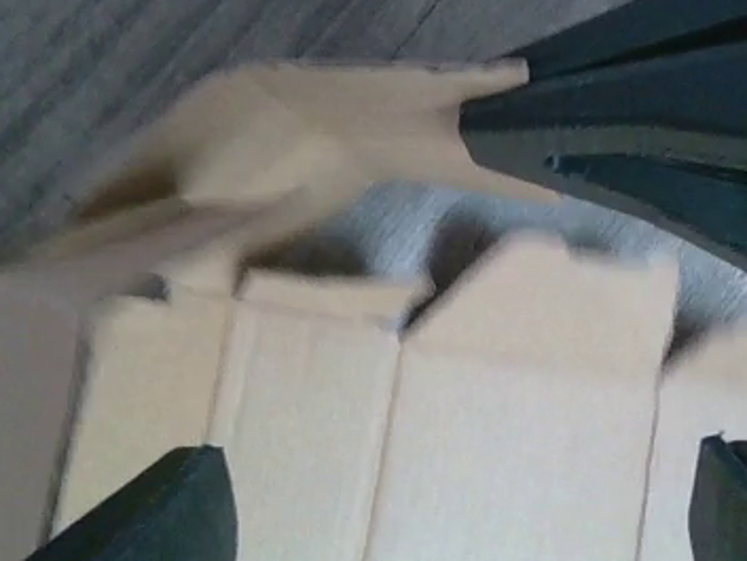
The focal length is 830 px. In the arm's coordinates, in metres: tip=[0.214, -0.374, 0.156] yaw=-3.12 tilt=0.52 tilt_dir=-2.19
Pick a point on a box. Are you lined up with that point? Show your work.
Box: at (462, 466)
Going straight down, the gripper lands at: (302, 309)
Error right in the picture ~ 0.042 m
Error up in the picture ~ -0.045 m
Picture right, in the arm's axes = (cos(yaw), sin(yaw)) = (cos(-3.12), sin(-3.12)) = (-1.000, -0.022)
Picture up, in the arm's axes = (-sin(yaw), cos(yaw)) = (0.022, -1.000)
Move = error right * picture right + error up * picture up = 0.042 * (-1.000, -0.022) + (-0.045) * (0.022, -1.000) = (-0.043, 0.044) m
Target = tip + move = (0.214, -0.374) + (-0.043, 0.044) = (0.171, -0.330) m
Distance to move = sqrt((-0.043)**2 + 0.044**2) = 0.062 m
Lined up (within 0.02 m)? 0.062 >= 0.02, so no
